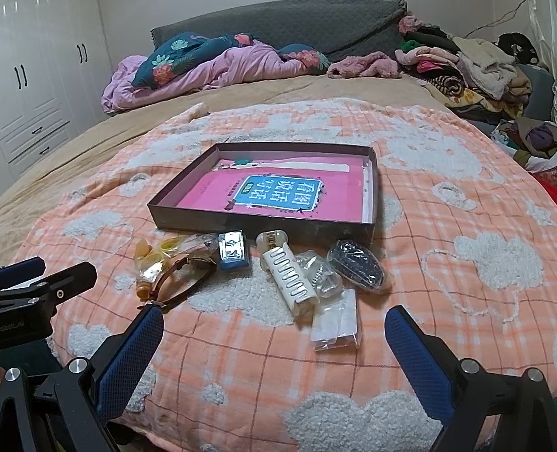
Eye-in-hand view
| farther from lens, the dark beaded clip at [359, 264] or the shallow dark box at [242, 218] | the shallow dark box |
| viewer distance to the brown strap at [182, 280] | 11.8 in |
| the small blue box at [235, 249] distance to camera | 11.8 in |
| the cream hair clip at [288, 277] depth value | 9.9 in |
